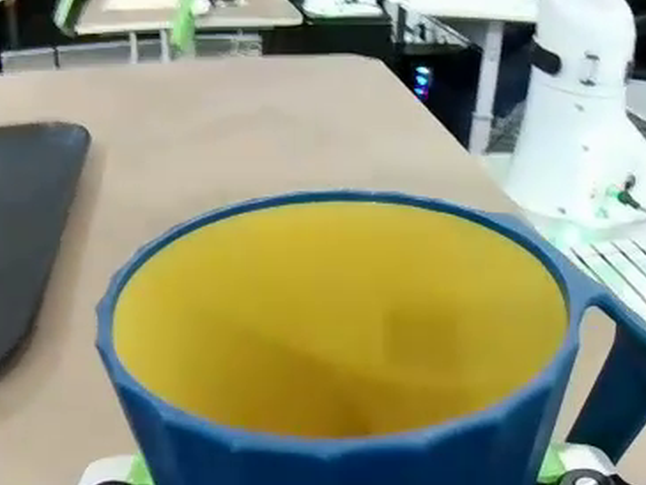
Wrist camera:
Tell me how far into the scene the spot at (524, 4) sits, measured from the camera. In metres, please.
1.923m
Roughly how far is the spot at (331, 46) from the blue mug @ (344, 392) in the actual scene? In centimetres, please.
167.1cm
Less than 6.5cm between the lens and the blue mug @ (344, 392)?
nope
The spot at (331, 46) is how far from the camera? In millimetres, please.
1714mm
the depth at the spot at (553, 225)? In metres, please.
0.694m
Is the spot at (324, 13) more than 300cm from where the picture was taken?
nope
